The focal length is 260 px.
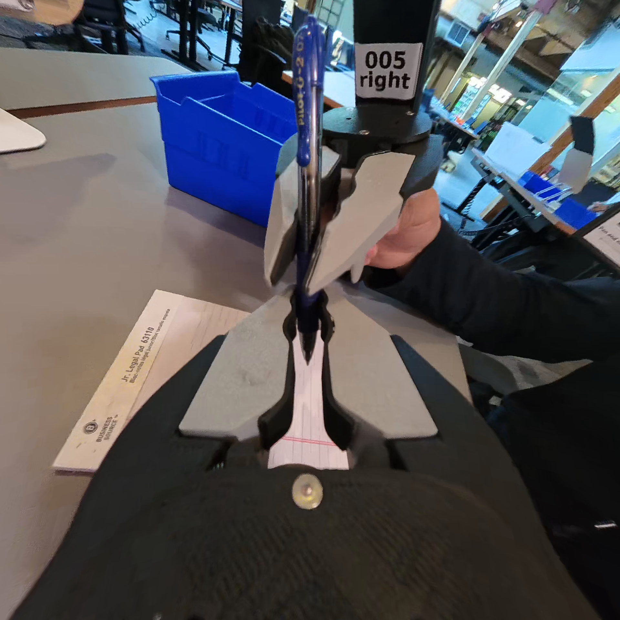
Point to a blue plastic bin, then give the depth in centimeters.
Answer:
[218, 151], 27.8 centimeters

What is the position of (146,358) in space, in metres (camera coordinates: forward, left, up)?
(0.179, 0.112, -0.033)

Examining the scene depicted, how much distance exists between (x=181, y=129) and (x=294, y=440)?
313 mm

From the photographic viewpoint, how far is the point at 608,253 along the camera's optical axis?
0.774 metres

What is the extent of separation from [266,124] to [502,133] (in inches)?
152.35

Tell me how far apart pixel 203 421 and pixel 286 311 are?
0.174 feet

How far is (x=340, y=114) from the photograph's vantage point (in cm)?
17.4

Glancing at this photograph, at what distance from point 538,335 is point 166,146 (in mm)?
492

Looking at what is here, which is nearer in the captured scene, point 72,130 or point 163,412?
point 163,412

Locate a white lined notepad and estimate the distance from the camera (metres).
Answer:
(188, 322), 0.208 metres

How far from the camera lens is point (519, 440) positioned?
1.141 ft

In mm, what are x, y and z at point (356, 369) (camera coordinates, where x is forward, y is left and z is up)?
(82, -15, -19)

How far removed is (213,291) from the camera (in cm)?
24.0

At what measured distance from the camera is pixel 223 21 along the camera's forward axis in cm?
463.5

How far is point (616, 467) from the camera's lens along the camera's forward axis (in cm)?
26.0

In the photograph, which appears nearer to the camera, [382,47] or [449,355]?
[382,47]

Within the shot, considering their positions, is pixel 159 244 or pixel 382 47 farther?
pixel 159 244

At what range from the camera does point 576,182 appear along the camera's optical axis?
183.6cm

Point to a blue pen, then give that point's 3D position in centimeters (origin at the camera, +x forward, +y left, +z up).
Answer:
[307,100], at (9.2, 0.1, 7.4)

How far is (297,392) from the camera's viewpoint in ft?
0.671
